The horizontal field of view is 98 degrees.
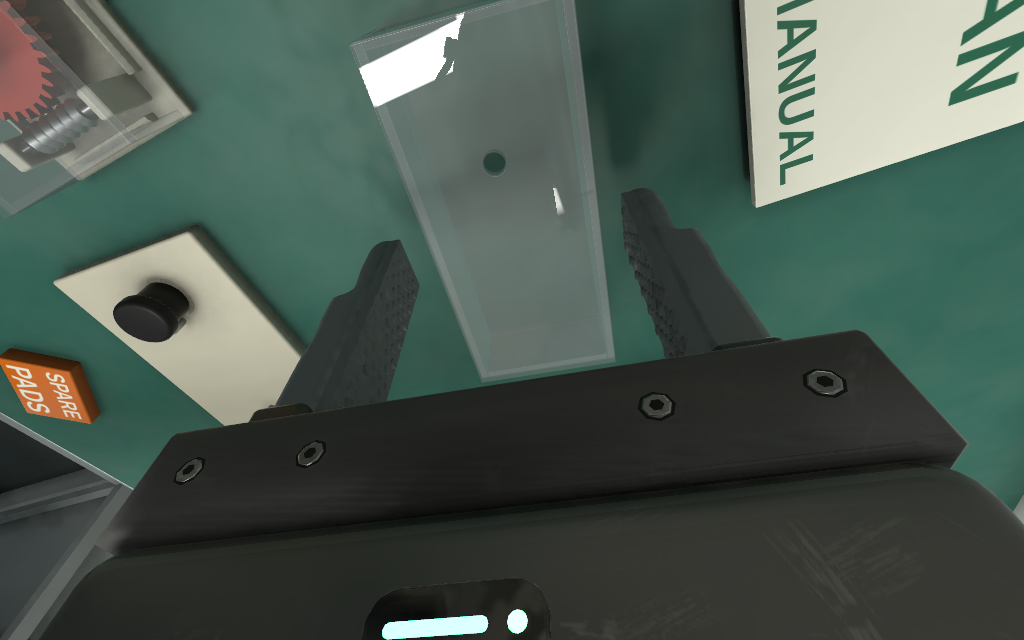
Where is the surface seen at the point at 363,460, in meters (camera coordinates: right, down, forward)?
(-0.021, 0.020, 0.063)

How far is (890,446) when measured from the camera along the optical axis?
0.159ft

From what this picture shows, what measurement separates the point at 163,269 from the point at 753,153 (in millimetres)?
232

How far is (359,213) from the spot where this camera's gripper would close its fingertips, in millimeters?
70

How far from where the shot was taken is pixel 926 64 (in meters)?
0.13

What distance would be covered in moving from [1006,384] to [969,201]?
13.7 centimetres

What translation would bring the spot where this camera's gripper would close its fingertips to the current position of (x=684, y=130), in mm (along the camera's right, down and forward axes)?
(61, -41, 8)

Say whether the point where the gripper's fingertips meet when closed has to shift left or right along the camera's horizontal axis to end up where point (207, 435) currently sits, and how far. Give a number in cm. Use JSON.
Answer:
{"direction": "left", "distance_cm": 5.1}

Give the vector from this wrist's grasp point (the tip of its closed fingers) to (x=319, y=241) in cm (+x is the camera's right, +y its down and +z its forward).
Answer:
(-8.1, -0.7, 3.7)

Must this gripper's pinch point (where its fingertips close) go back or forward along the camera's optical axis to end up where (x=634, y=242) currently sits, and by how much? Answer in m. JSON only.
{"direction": "back", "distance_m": 0.026}

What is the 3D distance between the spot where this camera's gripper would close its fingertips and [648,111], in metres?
0.07

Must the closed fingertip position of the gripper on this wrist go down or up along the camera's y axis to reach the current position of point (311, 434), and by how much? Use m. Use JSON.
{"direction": "down", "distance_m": 0.044}

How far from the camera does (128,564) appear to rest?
0.06 meters

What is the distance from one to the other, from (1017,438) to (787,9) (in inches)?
12.48

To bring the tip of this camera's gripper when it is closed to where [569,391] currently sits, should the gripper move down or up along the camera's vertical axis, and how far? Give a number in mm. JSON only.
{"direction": "down", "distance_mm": 37}

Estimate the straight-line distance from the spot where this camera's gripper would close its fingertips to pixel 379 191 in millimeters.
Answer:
62

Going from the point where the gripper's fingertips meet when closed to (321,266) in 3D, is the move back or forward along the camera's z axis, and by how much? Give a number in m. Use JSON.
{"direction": "forward", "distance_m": 0.045}

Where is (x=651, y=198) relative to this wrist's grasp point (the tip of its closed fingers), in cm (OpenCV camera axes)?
(4.0, -0.9, -2.0)

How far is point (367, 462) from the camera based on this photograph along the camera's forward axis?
6.3cm

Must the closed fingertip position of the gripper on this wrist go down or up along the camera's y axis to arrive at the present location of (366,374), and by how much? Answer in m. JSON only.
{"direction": "down", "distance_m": 0.040}
